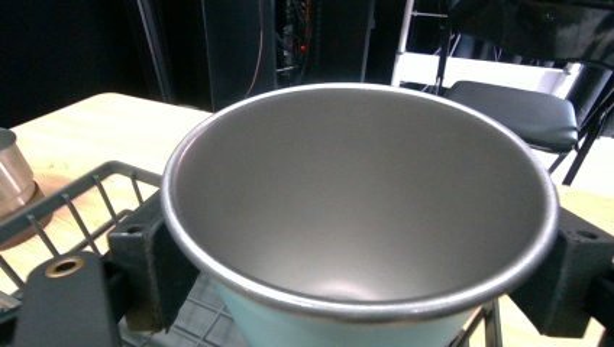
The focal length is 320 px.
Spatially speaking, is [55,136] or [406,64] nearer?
[55,136]

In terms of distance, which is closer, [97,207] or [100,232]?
[100,232]

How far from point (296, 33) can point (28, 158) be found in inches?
65.97

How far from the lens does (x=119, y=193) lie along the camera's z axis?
33.6 cm

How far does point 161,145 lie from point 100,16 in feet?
3.855

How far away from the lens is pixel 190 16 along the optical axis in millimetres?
1262

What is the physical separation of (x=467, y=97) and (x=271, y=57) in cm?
86.4

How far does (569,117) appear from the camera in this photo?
87.4 centimetres

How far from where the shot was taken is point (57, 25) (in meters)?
1.102

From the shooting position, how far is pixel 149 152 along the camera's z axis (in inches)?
15.79

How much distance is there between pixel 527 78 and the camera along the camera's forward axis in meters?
1.456

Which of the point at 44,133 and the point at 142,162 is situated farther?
the point at 44,133

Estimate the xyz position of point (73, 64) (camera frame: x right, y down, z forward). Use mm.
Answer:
(-879, -417, 1178)

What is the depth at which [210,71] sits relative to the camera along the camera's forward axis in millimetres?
1359

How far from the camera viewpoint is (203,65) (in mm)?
1364

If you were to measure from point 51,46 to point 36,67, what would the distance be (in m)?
0.090

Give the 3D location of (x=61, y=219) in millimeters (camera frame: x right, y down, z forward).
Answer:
(-238, 44, 304)
